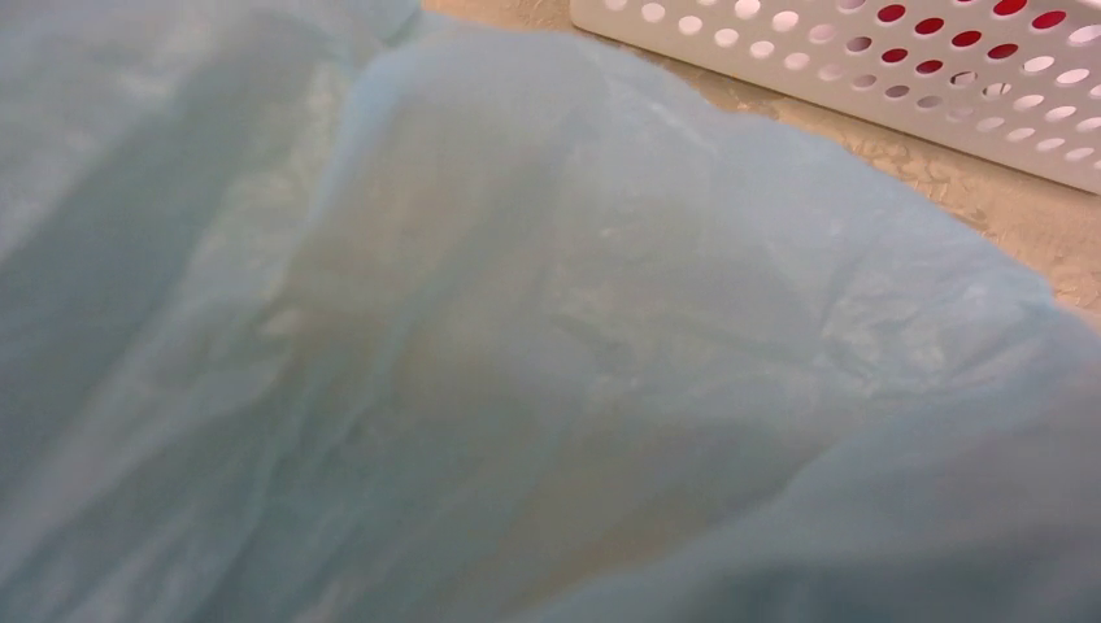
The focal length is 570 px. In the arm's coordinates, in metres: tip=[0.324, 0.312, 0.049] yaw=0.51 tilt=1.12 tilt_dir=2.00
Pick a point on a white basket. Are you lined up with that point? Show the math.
White basket: pixel (973, 72)
Spot straight below the gripper: (536, 432)
Gap right in the image ≈ 0.153 m
Gap up in the image ≈ 0.126 m
Image right, in the arm's axes = (cos(yaw), sin(yaw)) = (cos(0.51), sin(0.51)) = (0.873, 0.488)
Image up, in the arm's axes = (-sin(yaw), cos(yaw)) = (-0.488, 0.873)
Move = gap right × image right + gap up × image up = 0.153 × (0.873, 0.488) + 0.126 × (-0.488, 0.873) = (0.072, 0.185) m
New position = tip + move = (0.324, 0.312) + (0.072, 0.185) = (0.396, 0.497) m
Distance to move = √(0.072² + 0.185²) = 0.199 m
Lined up (within 0.02 m)? 0.199 ≥ 0.02, so no
